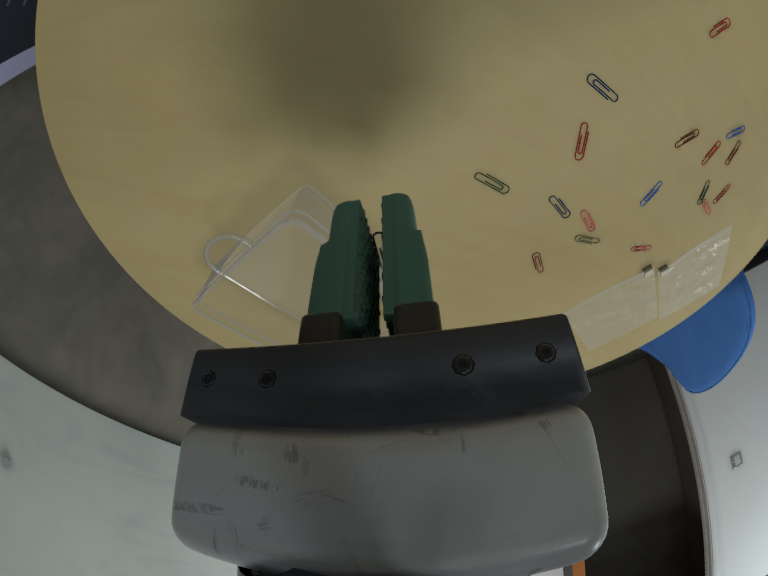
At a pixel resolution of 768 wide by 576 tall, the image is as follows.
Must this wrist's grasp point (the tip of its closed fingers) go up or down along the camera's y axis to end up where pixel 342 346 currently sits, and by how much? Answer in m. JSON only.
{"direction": "down", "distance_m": 0.035}

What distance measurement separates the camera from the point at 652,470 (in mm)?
1806

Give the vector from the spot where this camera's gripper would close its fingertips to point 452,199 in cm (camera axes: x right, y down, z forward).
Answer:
(4.7, -3.7, 7.6)

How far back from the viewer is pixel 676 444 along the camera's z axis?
1.734 m

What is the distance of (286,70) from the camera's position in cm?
13.5

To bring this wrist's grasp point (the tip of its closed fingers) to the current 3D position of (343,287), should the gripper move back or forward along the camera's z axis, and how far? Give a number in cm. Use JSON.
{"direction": "back", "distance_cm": 3.9}

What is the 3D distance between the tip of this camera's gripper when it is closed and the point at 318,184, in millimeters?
89

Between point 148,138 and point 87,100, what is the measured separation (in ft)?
0.196

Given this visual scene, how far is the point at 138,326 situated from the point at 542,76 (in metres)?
0.710

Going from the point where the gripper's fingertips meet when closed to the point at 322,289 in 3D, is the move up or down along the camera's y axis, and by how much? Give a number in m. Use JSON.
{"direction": "down", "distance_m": 0.023}

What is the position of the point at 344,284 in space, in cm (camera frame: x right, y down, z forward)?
(-1.1, -0.1, 9.1)

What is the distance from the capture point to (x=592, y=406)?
8.071ft

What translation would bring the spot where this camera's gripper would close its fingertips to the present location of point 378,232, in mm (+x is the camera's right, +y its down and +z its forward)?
(-1, 0, -2)

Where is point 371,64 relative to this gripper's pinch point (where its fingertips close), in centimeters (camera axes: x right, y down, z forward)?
(-0.5, -9.1, 0.7)

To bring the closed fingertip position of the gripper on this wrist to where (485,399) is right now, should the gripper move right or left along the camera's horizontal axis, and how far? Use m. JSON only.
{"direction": "right", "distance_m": 0.021}

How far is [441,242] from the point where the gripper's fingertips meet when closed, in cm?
11.7

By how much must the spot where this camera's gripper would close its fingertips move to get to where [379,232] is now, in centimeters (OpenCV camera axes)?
(0.0, 0.0, -0.2)
